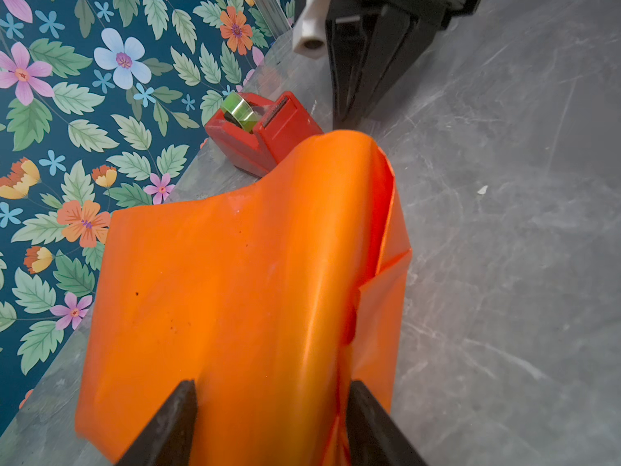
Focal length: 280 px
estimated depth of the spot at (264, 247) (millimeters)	108
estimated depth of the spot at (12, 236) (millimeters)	348
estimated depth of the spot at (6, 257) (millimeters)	346
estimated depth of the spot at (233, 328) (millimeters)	98
